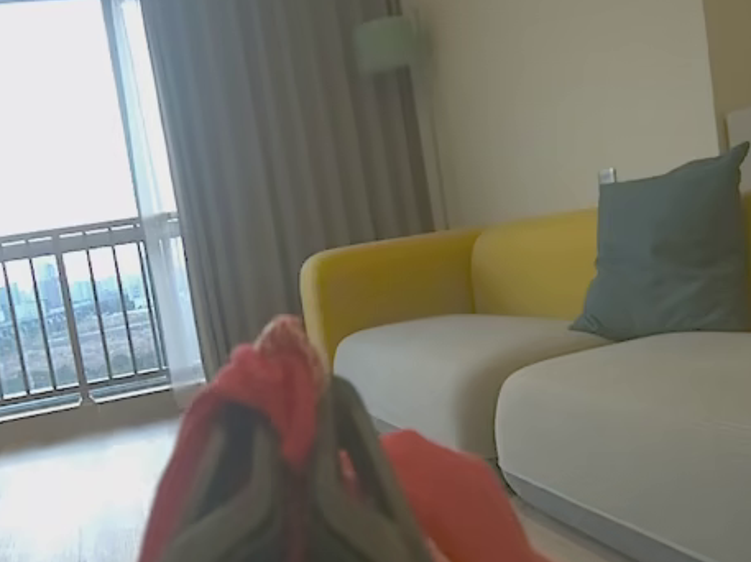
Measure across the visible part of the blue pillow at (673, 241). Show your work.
Physical size ≈ 36.4 cm
Edges: (596, 244), (747, 240)
Size in pixels = √((747 - 596)² + (244 - 240)²) = 151 px
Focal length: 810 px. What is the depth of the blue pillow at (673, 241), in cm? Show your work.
Distance from the camera = focal length · physical size / size in pixels = 810 · 36.4 / 151 = 195.3 cm
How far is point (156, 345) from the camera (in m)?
3.708
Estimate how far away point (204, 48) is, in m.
3.625
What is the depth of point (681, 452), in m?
1.258
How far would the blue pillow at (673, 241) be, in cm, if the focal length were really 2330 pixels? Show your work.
Distance from the camera = focal length · physical size / size in pixels = 2330 · 36.4 / 151 = 561.7 cm
